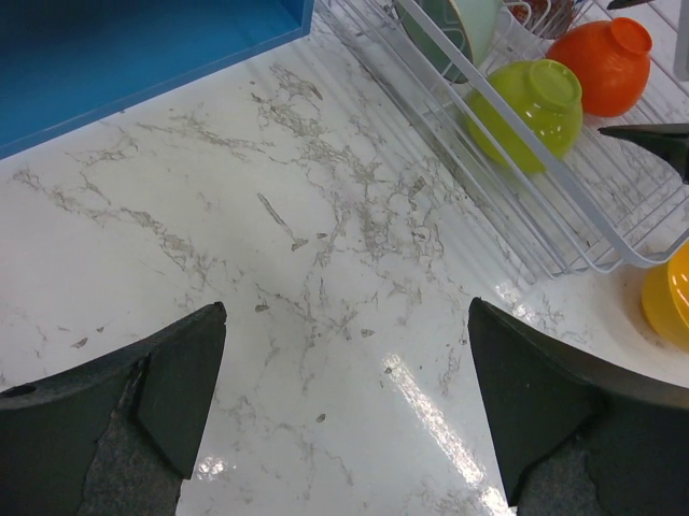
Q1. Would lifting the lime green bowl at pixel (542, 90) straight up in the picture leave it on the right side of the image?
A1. yes

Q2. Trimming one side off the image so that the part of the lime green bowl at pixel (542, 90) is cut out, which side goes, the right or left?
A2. right

